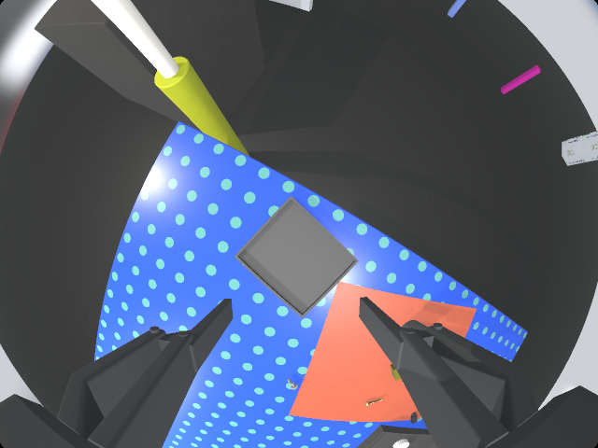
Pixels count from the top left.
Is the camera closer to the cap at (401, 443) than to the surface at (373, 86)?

yes

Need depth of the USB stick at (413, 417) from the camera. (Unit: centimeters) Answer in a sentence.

From the lens, the USB stick at (413, 417) is about 40.4 cm away.

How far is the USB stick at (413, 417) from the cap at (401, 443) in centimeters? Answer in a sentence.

The direct distance between the USB stick at (413, 417) and the cap at (401, 443) works out to 11.5 cm.

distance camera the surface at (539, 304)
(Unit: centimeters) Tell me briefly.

The depth of the surface at (539, 304) is 124.8 cm.

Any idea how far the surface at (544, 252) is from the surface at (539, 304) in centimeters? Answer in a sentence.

The actual distance between the surface at (544, 252) and the surface at (539, 304) is close to 52.2 cm.

